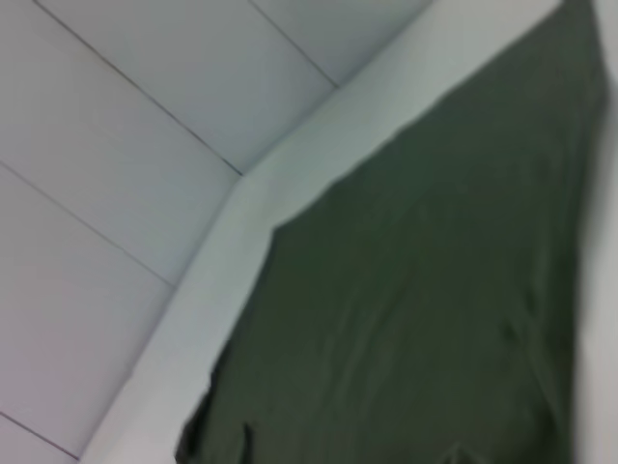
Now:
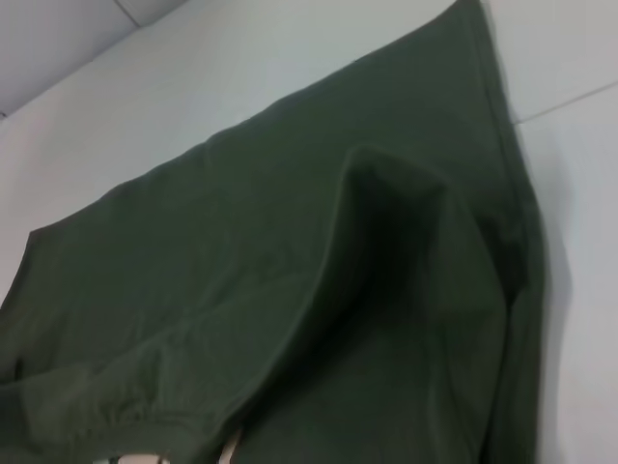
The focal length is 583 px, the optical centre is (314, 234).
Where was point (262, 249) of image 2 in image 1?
[432, 179]
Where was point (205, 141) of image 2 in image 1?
[390, 135]
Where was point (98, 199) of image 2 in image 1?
[318, 195]
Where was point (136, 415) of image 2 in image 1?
[355, 287]
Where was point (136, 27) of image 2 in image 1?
[335, 88]
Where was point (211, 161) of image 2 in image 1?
[395, 146]
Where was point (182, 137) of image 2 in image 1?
[374, 141]
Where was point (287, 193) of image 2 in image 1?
[448, 143]
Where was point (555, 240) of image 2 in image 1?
out of view
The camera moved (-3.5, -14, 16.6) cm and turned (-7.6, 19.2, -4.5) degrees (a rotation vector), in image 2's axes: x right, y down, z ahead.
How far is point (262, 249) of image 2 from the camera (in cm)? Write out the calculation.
In image 1: (432, 179)
Lens distortion: small
Without the rotation = (432, 179) rotated by (7.6, -19.2, 4.5) degrees = (242, 102)
Disparity in y = 102 - 249 = -147 px
Pixels from centre = 102 - 234 = -132 px
Depth = (focal length * move down - pixels from centre * move ahead) / disparity = (583 * (-14) - (-132) * 16.6) / (-147) = (-8162 - (-2191.2)) / (-147) = -5970.8 / (-147) = 40.6 cm
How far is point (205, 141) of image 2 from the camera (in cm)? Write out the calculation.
In image 1: (390, 135)
Lens distortion: small
Without the rotation = (390, 135) rotated by (7.6, -19.2, 4.5) degrees = (203, 50)
Disparity in y = 50 - 141 = -91 px
Pixels from centre = 50 - 234 = -184 px
Depth = (focal length * move down - pixels from centre * move ahead) / disparity = (583 * (-14) - (-184) * 16.6) / (-91) = (-8162 - (-3054.4)) / (-91) = -5107.6 / (-91) = 56.1 cm
